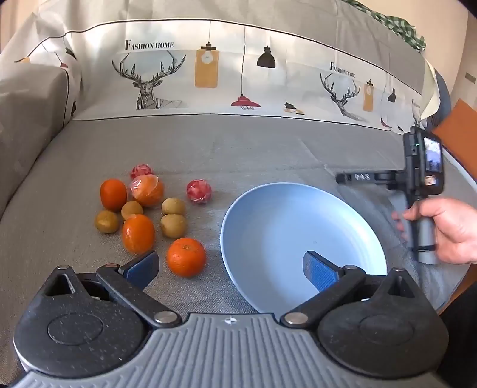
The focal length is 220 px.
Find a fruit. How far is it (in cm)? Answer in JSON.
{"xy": [186, 253], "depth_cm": 19.2}
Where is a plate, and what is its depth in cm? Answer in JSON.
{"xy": [274, 223], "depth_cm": 26.6}
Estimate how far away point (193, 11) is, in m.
0.409
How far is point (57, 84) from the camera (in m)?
0.263
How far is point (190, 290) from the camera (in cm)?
19.2
